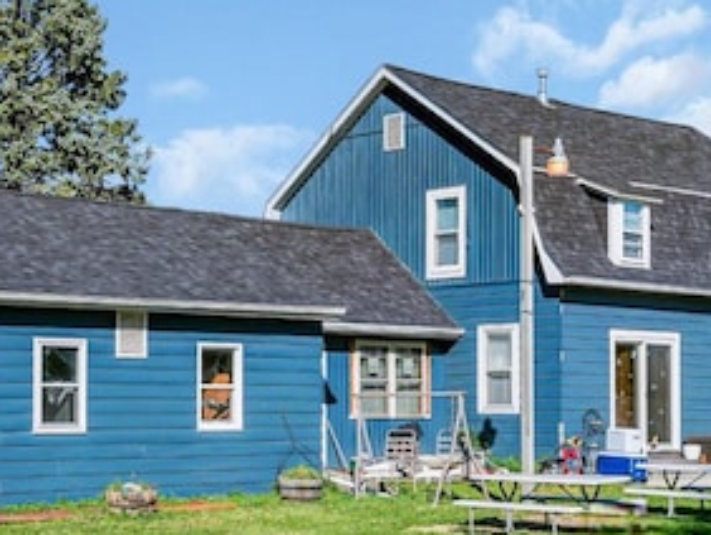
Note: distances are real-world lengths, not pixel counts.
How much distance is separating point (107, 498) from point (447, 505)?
14.6ft

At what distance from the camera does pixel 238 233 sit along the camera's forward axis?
25.6m

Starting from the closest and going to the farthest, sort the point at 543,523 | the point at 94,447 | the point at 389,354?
the point at 543,523
the point at 94,447
the point at 389,354

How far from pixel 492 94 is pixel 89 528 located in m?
14.9

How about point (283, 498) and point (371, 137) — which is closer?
point (283, 498)

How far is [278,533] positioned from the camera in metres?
16.8

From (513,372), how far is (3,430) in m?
9.41

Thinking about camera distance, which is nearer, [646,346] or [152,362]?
[152,362]

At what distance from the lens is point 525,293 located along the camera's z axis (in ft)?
65.3

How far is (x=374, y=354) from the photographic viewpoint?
25.8 m

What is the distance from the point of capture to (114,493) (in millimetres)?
19914

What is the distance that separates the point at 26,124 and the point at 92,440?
1006 inches

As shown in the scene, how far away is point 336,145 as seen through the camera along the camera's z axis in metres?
30.4

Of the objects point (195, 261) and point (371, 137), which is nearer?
point (195, 261)

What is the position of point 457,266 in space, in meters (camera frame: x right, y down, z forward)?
(1.86, -0.02, 27.39)

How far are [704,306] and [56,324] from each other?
41.9 feet

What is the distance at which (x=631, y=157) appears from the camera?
97.4ft

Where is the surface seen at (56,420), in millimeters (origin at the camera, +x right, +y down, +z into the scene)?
(-4078, 2088, 21034)

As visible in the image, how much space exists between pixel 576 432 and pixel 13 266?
9926 millimetres

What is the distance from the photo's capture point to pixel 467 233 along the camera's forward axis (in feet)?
89.6

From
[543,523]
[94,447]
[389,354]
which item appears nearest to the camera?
[543,523]

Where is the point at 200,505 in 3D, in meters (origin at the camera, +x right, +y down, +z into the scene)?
(-2.09, 3.22, 20.66)

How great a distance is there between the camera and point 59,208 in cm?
2379
